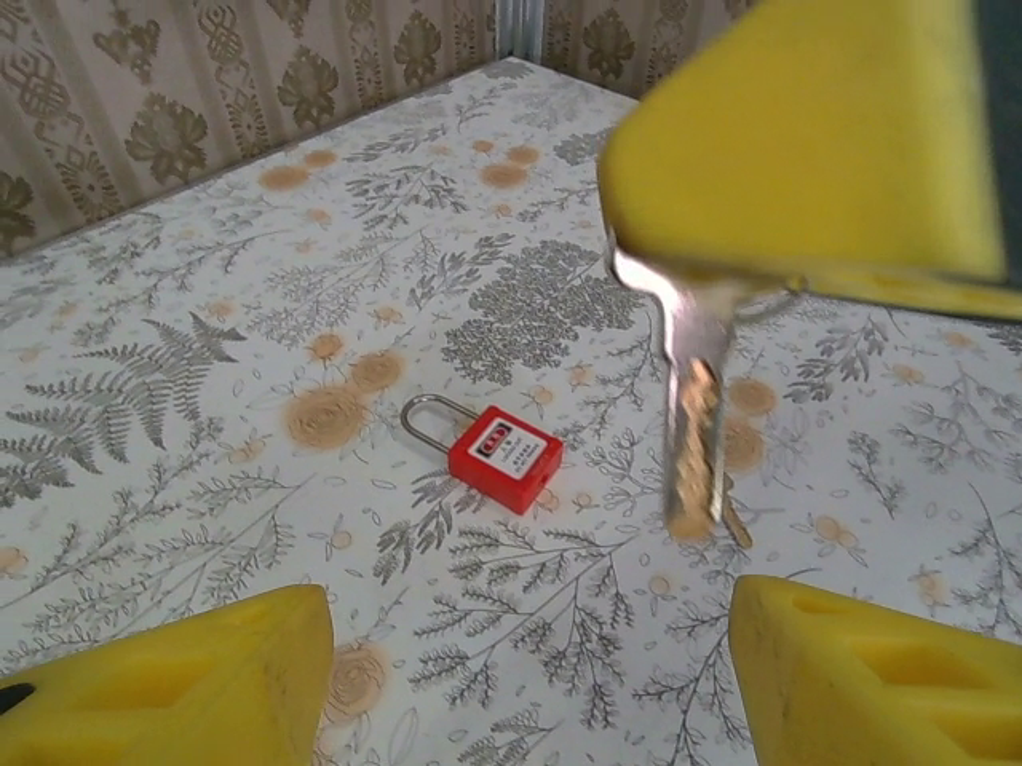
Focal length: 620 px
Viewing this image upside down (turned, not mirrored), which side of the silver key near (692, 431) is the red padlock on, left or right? Right.
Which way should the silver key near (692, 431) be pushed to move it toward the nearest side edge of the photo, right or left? Right.
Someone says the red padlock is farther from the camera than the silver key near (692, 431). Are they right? Yes.
